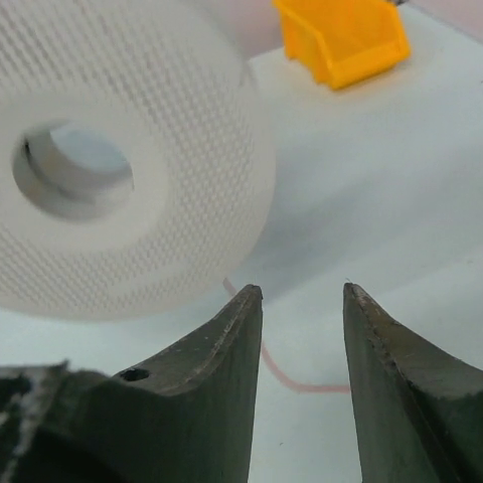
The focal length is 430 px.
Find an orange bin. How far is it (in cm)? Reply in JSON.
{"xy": [342, 34], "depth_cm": 64.2}
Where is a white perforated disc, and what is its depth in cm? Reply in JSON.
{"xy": [91, 246], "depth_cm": 23.0}
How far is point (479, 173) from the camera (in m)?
0.461
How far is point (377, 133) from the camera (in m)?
0.524
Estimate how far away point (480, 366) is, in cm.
33.0
